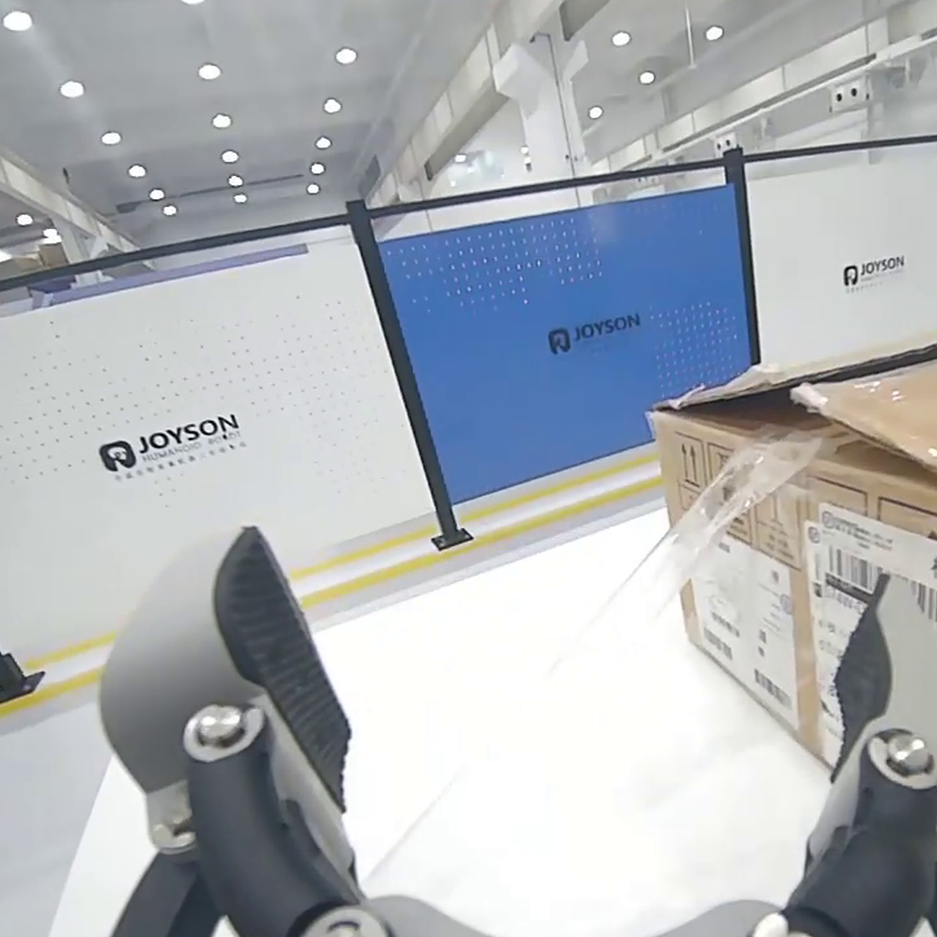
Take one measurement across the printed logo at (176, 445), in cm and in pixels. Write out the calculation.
Real span ≈ 41.6 cm
Endpoints: (101, 464), (239, 431)
Apparent span = sqrt((239 - 101)^2 + (464 - 431)^2) = 142 px
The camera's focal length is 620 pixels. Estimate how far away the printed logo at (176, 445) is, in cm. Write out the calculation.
Depth = focal length * real span / apparent span = 620 * 41.6 / 142 = 181.6 cm
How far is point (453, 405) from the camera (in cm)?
225.2
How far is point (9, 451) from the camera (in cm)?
173.6
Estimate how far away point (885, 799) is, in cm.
7.6
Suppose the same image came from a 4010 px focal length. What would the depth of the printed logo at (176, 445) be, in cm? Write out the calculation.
Depth = focal length * real span / apparent span = 4010 * 41.6 / 142 = 1174.8 cm
